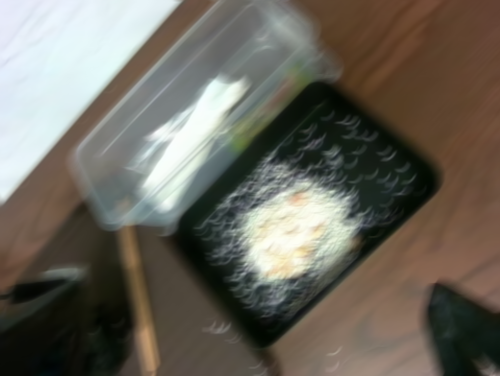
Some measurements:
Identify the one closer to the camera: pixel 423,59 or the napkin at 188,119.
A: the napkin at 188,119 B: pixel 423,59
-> B: pixel 423,59
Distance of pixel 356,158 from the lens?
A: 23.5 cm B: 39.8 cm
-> B: 39.8 cm
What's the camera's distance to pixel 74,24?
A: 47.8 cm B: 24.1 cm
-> A: 47.8 cm
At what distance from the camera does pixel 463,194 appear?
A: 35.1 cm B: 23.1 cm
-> A: 35.1 cm
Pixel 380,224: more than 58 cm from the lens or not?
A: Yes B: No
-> B: No
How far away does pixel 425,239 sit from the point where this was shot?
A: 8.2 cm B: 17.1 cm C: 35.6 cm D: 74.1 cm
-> C: 35.6 cm
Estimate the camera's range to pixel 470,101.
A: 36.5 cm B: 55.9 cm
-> A: 36.5 cm
